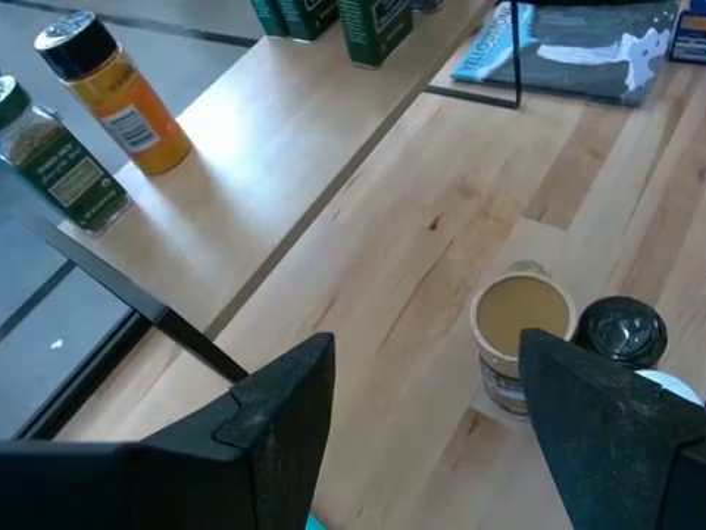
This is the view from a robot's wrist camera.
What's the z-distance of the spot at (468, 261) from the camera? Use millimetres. 426 mm
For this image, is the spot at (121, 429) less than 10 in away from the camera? No
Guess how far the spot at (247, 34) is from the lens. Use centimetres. 260.7 cm
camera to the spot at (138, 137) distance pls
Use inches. 14.2 in
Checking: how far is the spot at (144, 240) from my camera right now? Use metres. 0.342 m
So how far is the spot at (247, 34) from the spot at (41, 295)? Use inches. 65.8 in
